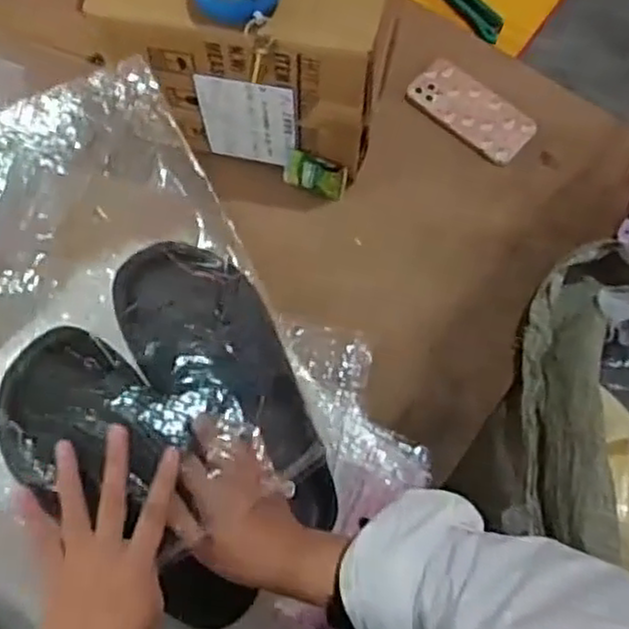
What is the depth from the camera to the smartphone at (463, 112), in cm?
94.8
